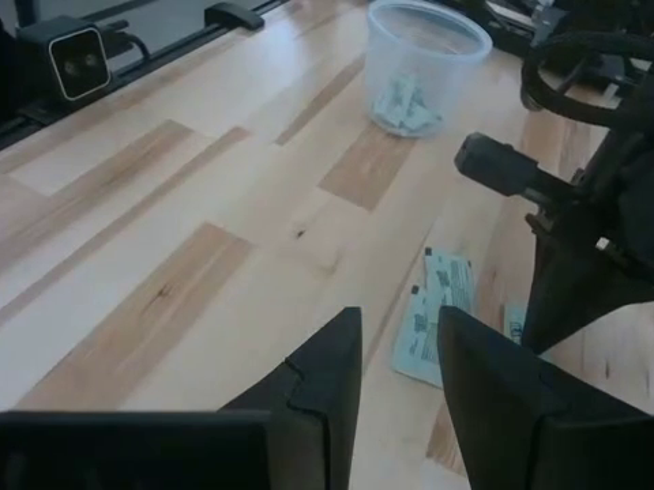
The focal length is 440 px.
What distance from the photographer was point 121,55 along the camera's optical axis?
0.397m

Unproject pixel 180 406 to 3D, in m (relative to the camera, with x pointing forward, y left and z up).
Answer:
(0.212, 0.069, -0.076)

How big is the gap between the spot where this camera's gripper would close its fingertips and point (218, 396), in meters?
0.142

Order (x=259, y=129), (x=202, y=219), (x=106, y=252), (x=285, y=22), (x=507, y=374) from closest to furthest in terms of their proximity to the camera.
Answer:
(x=507, y=374)
(x=106, y=252)
(x=202, y=219)
(x=259, y=129)
(x=285, y=22)

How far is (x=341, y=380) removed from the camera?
68 mm

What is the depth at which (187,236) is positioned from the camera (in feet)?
0.922

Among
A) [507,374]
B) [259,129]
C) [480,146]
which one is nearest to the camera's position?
[507,374]

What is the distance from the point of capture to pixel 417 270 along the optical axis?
0.962 ft

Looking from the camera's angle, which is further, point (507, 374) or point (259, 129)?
point (259, 129)

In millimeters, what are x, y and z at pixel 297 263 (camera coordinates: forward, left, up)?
(281, 18, -12)

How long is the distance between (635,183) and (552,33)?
50.4 cm

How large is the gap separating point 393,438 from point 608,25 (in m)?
0.575

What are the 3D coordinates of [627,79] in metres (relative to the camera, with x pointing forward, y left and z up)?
(0.538, -0.386, 0.213)

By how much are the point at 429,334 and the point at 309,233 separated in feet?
0.338

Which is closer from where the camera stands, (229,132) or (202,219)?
(202,219)

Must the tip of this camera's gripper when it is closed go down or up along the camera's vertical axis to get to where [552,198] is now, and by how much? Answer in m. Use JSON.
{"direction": "up", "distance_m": 0.043}

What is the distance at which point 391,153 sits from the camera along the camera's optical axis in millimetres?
378

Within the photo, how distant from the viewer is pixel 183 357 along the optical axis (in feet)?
0.751

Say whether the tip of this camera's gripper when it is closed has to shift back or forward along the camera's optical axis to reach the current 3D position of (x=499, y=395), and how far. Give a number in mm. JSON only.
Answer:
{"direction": "back", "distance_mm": 39}

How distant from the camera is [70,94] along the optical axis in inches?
12.92

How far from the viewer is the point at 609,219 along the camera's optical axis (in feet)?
0.676

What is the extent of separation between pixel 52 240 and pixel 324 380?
25.2 cm

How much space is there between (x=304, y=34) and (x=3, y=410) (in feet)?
1.463

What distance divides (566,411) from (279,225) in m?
0.254

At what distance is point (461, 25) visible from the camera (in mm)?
382

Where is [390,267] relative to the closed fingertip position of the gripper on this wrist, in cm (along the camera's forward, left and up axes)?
(18.3, -2.4, 0.4)

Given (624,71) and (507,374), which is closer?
(507,374)
